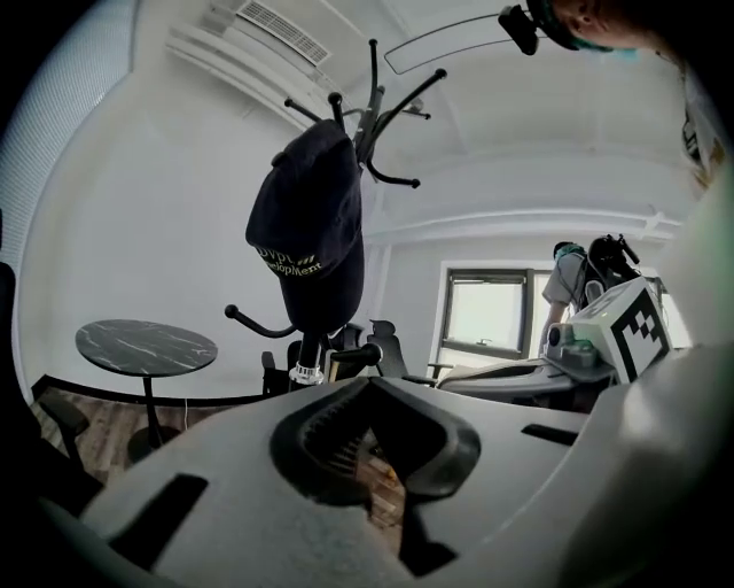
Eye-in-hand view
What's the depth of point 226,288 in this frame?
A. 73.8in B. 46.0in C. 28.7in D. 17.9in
B

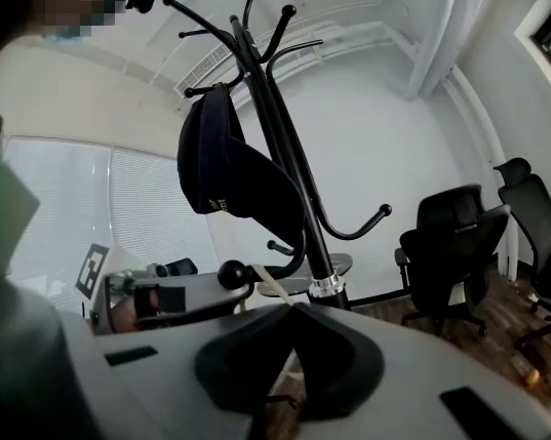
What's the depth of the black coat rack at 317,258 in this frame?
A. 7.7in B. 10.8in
A

